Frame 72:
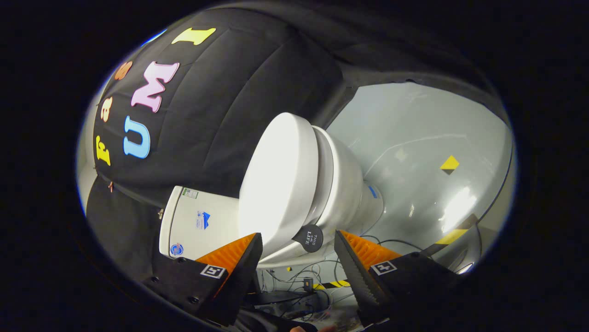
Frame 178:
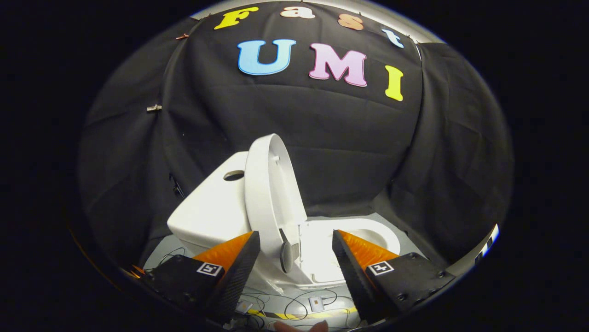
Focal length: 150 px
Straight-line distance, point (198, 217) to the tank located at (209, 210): 22 millimetres.
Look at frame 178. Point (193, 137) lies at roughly 736 millimetres from the camera.
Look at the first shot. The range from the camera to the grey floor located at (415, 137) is 443 millimetres.
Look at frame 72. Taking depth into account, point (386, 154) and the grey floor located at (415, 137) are 148 millimetres apart.
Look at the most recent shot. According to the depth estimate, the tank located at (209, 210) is 179 millimetres from the camera.
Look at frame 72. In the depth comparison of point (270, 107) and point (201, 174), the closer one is point (270, 107).
